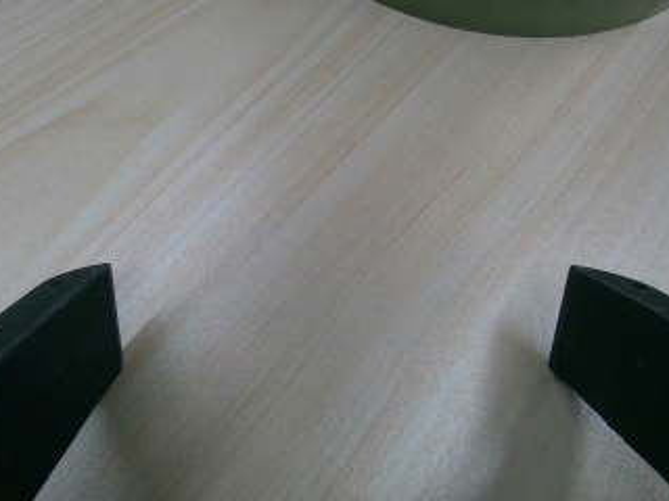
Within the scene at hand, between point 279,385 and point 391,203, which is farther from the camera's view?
point 391,203

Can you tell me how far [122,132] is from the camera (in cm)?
12.2

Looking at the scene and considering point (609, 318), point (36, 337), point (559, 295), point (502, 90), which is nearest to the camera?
point (36, 337)

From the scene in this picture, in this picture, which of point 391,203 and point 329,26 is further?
point 329,26

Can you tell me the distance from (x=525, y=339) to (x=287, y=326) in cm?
5.3

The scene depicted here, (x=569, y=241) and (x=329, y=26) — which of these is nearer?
(x=569, y=241)

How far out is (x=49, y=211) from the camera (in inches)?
4.30

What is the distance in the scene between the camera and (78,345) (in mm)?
68

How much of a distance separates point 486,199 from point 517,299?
2.8cm

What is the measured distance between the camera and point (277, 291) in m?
0.105

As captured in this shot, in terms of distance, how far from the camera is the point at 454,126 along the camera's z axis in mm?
132

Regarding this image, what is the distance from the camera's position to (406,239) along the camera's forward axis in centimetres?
11.4

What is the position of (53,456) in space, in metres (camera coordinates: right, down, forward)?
(-0.041, 0.030, 0.062)

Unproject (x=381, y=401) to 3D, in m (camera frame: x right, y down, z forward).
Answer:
(0.010, 0.032, 0.096)

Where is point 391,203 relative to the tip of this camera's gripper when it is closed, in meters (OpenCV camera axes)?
(0.015, -0.020, 0.004)

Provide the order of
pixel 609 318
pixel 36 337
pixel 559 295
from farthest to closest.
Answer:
pixel 559 295 > pixel 609 318 > pixel 36 337

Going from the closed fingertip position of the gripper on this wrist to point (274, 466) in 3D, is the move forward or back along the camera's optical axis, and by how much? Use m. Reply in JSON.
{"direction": "back", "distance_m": 0.026}

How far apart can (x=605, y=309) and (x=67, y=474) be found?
4.04 inches

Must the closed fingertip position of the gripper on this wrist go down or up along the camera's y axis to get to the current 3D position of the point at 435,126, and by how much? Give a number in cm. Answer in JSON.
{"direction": "up", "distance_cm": 4.3}

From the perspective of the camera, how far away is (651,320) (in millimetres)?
71

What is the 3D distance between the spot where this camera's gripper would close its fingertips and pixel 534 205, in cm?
5.6

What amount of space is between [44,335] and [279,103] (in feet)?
0.304

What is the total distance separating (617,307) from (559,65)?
9.9 centimetres

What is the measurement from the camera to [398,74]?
0.458 ft

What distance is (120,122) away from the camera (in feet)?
0.406

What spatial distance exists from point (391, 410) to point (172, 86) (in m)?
0.108

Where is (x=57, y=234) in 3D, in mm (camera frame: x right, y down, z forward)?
(-69, -4, 107)
